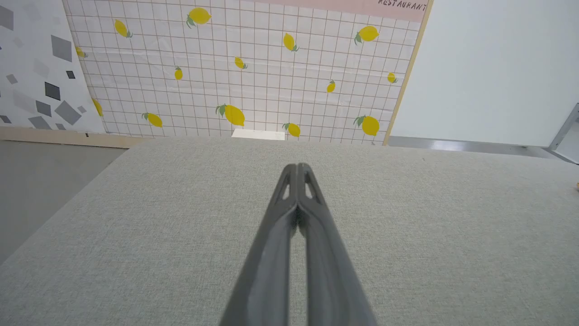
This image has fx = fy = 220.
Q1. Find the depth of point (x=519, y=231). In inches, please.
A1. 10.8 in

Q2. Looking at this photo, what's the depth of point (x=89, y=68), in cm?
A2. 82.8 cm

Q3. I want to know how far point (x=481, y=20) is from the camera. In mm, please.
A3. 924 mm

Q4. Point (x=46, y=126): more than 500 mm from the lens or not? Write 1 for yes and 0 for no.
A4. 1

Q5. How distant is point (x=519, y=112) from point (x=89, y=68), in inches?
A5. 82.0 in

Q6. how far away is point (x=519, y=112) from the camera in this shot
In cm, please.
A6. 115.5 cm

